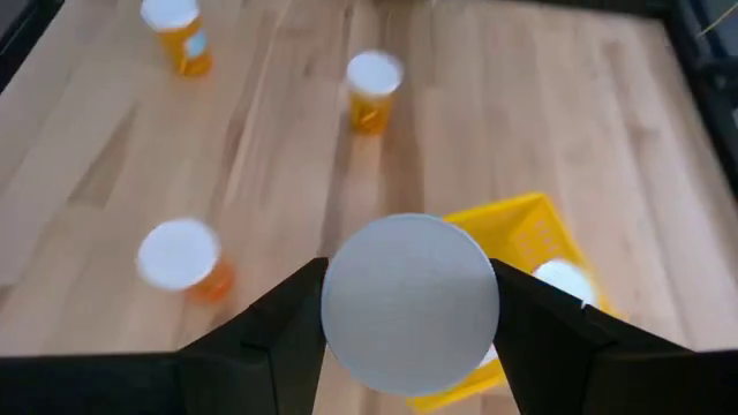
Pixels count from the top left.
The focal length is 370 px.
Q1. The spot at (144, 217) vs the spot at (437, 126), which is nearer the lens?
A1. The spot at (144, 217), I think.

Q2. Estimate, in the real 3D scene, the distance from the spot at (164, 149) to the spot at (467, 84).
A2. Looks like 0.313 m.

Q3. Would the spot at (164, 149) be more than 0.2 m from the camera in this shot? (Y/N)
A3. Y

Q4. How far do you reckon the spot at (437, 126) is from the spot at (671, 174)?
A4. Looks like 0.248 m.

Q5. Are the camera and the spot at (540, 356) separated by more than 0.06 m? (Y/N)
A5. Y

